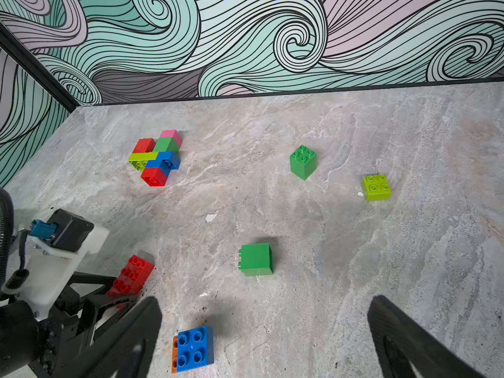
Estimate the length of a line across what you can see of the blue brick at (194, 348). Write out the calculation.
Real size ≈ 3.9 cm
Edge pixels: (176, 349), (213, 348)
Size in pixels = √((213 − 176)² + (349 − 348)²) = 37 px
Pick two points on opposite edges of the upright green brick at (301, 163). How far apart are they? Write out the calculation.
Real size ≈ 4.8 cm
Edge pixels: (294, 174), (311, 150)
Size in pixels = √((311 − 294)² + (174 − 150)²) = 29 px
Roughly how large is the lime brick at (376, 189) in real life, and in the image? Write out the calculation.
Real size ≈ 3.8 cm
Edge pixels: (375, 174), (377, 200)
Size in pixels = √((377 − 375)² + (200 − 174)²) = 26 px
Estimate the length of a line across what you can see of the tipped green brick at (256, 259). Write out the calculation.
Real size ≈ 4.4 cm
Edge pixels: (240, 261), (272, 259)
Size in pixels = √((272 − 240)² + (261 − 259)²) = 32 px
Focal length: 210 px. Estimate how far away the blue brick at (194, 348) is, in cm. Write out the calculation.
Distance from the camera = focal length × real size ÷ size in pixels = 210 × 3.9 ÷ 37 = 22.1 cm
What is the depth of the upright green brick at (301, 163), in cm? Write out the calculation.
Distance from the camera = focal length × real size ÷ size in pixels = 210 × 4.8 ÷ 29 = 34.8 cm
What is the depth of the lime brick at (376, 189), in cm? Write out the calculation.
Distance from the camera = focal length × real size ÷ size in pixels = 210 × 3.8 ÷ 26 = 30.7 cm
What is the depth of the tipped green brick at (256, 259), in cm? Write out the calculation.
Distance from the camera = focal length × real size ÷ size in pixels = 210 × 4.4 ÷ 32 = 28.9 cm
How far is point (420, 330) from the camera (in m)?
0.072
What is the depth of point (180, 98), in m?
0.623
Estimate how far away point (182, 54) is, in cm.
52.9
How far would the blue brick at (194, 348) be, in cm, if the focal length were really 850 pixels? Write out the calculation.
Distance from the camera = focal length × real size ÷ size in pixels = 850 × 3.9 ÷ 37 = 89.6 cm
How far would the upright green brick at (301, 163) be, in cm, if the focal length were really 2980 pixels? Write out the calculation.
Distance from the camera = focal length × real size ÷ size in pixels = 2980 × 4.8 ÷ 29 = 493.2 cm
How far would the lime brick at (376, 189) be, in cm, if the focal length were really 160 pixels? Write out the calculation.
Distance from the camera = focal length × real size ÷ size in pixels = 160 × 3.8 ÷ 26 = 23.4 cm
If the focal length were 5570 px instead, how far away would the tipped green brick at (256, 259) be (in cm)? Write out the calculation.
Distance from the camera = focal length × real size ÷ size in pixels = 5570 × 4.4 ÷ 32 = 765.9 cm
